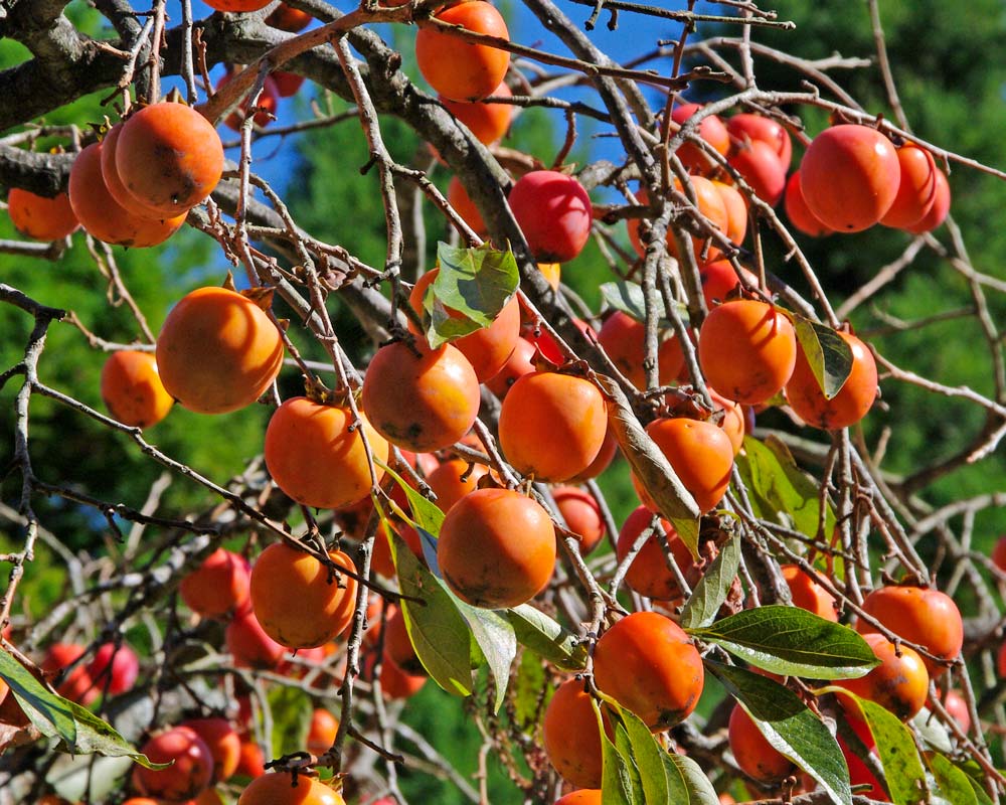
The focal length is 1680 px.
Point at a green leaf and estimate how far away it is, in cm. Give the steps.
Location: (792, 642)
Opposite edges: (689, 630), (878, 662)
Apparent size = sqrt((878 - 689)**2 + (662 - 630)**2) = 192 px
True size ~ 10.5 cm
Distance = focal length * true size / apparent size = 1680 * 10.5 / 192 = 91.9 cm
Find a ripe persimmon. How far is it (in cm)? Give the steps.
Location: (217, 351)
Opposite edges: (182, 404), (252, 301)
Apparent size = sqrt((252 - 182)**2 + (404 - 301)**2) = 125 px
True size ~ 6.3 cm
Distance = focal length * true size / apparent size = 1680 * 6.3 / 125 = 84.7 cm
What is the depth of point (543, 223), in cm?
116.0
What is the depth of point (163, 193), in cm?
84.4
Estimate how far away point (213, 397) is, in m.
0.859
